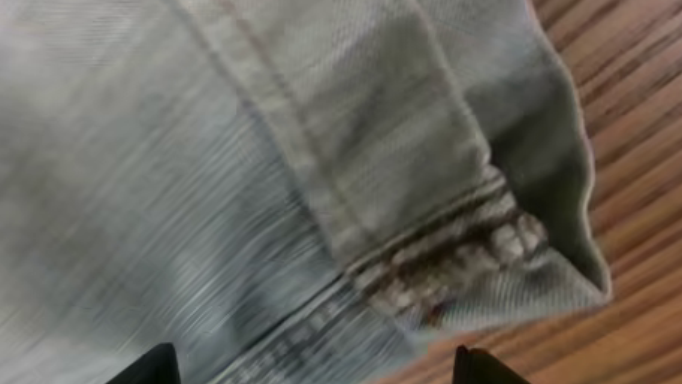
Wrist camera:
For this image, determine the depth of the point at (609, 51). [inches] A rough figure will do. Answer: ~4 in
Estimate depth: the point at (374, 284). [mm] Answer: ~84 mm
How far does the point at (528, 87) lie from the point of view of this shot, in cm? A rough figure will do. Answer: ~8 cm
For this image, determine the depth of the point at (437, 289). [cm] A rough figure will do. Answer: ~8 cm
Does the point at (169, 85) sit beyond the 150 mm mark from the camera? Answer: nope
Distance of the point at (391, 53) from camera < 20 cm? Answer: yep
